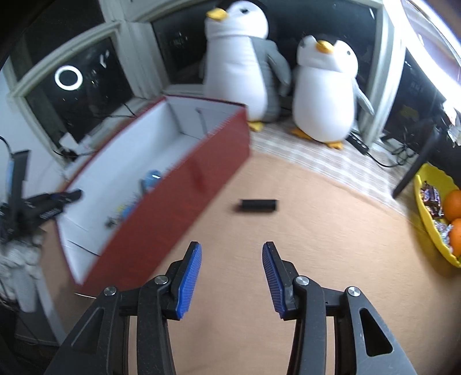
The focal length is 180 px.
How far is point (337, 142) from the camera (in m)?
0.296
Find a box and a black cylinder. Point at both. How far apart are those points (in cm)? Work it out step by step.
Box: pixel (179, 196), depth ≈ 19.8 cm
Black cylinder: pixel (257, 204), depth ≈ 24.1 cm
Gap in the image plane ≈ 9.6 cm
Depth gap = 24.1 − 19.8 = 4.3 cm
Straight-line distance = √(gap in the image plane² + depth gap²) = √(9.6² + 4.3²) = 10.5 cm
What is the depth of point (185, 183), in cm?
19.7
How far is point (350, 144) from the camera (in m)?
0.306
